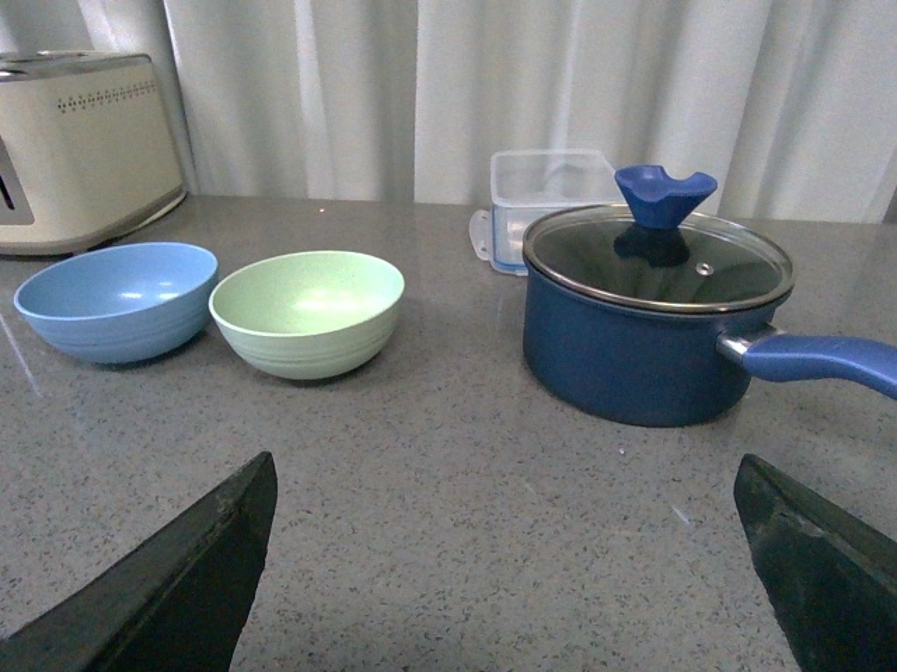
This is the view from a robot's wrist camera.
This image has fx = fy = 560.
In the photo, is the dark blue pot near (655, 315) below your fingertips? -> Nope
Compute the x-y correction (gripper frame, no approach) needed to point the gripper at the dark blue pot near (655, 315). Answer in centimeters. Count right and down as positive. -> [10.1, 6.7]
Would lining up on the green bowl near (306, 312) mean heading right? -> Nope
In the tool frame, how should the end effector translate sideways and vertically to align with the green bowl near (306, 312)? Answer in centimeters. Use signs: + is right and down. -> [-12.2, 13.2]
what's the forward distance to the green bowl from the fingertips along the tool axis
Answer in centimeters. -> 31.9
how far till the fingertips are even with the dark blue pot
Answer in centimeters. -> 18.9
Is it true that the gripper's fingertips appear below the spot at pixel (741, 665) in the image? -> Nope
